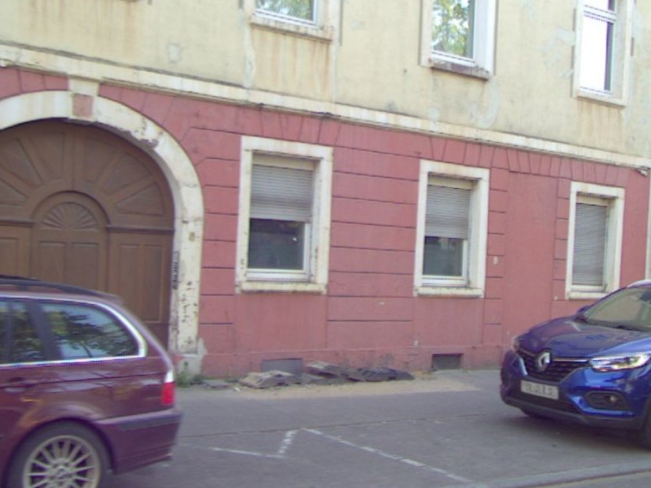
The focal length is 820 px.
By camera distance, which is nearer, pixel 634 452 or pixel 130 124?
pixel 634 452

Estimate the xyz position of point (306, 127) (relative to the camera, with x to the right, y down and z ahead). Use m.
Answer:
(-0.26, -1.47, 11.00)

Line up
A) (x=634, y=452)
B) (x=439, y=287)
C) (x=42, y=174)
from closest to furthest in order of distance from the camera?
(x=634, y=452)
(x=42, y=174)
(x=439, y=287)

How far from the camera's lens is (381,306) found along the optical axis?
11879 mm

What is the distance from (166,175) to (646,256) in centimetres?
956

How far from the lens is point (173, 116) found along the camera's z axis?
9868 mm

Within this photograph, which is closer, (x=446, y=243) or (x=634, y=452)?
(x=634, y=452)

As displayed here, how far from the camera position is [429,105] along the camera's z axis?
487 inches

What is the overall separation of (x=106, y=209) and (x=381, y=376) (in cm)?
419

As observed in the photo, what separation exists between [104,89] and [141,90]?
1.54 feet

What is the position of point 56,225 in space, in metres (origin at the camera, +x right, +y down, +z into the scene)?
(-3.09, -0.20, 9.31)

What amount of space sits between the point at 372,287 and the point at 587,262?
5.03m

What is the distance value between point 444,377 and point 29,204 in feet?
19.2

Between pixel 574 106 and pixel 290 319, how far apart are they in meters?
6.62

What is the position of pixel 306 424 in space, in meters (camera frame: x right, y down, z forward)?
(-0.20, 1.72, 8.07)

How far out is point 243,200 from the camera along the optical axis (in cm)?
1049

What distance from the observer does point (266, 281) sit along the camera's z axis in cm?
1066

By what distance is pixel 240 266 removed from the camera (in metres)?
10.5

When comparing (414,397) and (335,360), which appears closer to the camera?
(414,397)

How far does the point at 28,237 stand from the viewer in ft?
29.9

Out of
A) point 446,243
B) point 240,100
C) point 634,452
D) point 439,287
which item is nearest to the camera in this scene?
point 634,452

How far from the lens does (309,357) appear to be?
1081 centimetres

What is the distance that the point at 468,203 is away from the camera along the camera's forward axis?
13.0 metres
